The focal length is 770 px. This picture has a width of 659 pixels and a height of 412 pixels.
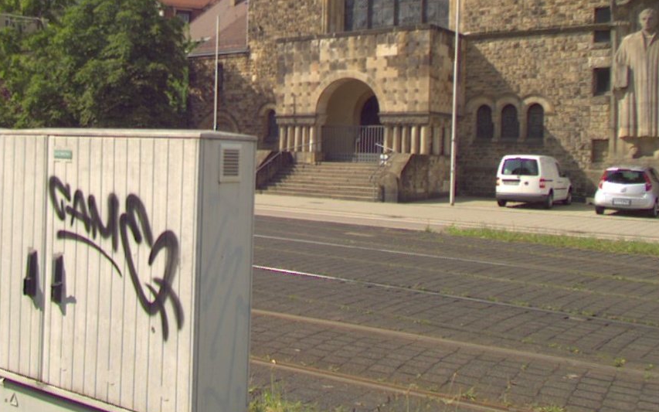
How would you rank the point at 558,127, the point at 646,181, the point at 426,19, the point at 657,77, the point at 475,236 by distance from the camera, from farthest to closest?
the point at 426,19 > the point at 558,127 > the point at 657,77 > the point at 646,181 > the point at 475,236

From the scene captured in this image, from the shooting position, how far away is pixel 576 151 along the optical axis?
3261 centimetres

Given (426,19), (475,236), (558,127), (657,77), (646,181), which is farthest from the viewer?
(426,19)

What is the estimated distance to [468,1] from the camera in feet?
113

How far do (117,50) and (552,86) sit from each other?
19.5 meters

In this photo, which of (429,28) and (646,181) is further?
(429,28)

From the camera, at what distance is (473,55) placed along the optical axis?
1357 inches

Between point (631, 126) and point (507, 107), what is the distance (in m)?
4.92

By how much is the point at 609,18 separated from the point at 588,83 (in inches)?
144

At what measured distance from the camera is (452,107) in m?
33.6

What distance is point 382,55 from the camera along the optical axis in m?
32.6

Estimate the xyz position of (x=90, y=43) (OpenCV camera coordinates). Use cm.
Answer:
(-1218, -809, 3774)

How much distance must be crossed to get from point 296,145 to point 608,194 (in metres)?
13.3

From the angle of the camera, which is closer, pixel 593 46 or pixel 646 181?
pixel 646 181

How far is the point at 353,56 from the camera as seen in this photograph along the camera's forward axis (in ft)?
109

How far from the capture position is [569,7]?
32.5m

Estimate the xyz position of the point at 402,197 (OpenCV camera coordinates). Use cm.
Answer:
(254, -36, 2977)

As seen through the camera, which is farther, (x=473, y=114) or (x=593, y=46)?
(x=473, y=114)

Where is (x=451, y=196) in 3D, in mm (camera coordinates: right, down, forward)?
(4903, -438, 33941)

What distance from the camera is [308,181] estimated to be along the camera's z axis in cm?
3302

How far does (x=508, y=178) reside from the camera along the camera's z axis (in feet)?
94.3

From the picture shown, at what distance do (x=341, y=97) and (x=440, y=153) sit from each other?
5982 millimetres

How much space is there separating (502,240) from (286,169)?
827 inches
